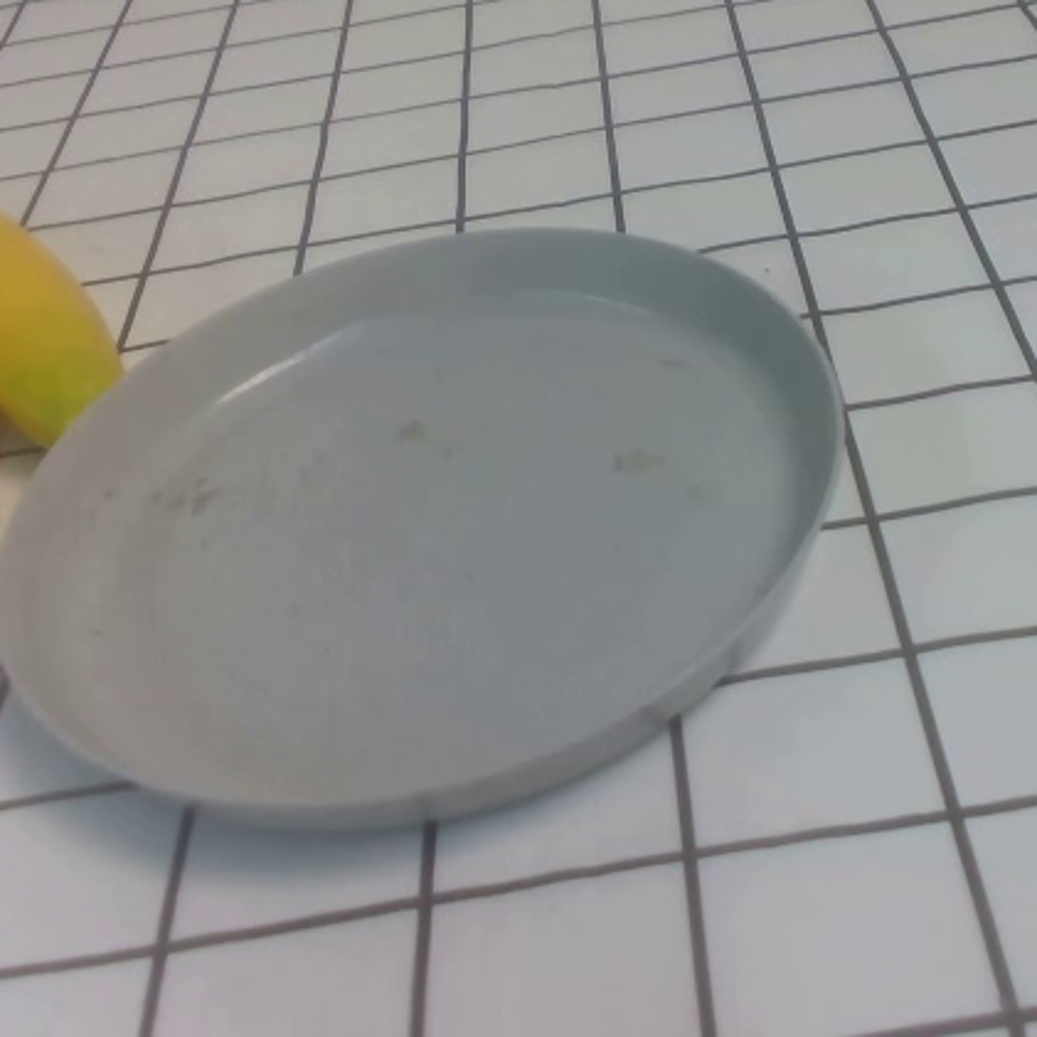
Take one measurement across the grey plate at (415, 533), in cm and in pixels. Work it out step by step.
Physical size ≈ 18.5 cm
Edge pixels: (11, 677), (833, 387)
Size in the image = √((833 - 11)² + (677 - 387)²) = 872 px
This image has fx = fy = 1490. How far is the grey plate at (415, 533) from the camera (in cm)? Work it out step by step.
Depth = focal length × physical size / size in the image = 1490 × 18.5 / 872 = 31.6 cm
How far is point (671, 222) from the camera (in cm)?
43.9
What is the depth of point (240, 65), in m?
0.563
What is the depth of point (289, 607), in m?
0.333
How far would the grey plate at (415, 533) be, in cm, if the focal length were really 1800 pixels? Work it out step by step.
Depth = focal length × physical size / size in the image = 1800 × 18.5 / 872 = 38.2 cm
